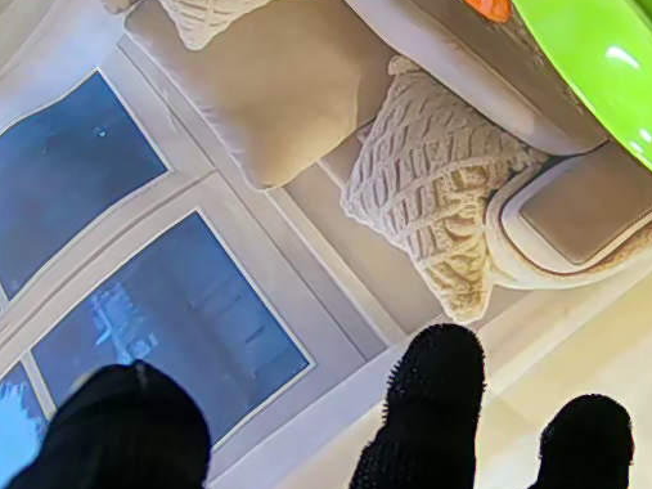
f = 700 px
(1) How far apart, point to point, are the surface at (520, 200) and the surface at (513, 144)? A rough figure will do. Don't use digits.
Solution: Seven centimetres.
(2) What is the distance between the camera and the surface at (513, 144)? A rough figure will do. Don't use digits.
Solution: Sixty-five centimetres.
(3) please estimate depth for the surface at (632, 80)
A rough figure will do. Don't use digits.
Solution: Thirty-two centimetres.
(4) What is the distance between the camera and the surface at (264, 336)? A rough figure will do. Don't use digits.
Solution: Sixty-five centimetres.
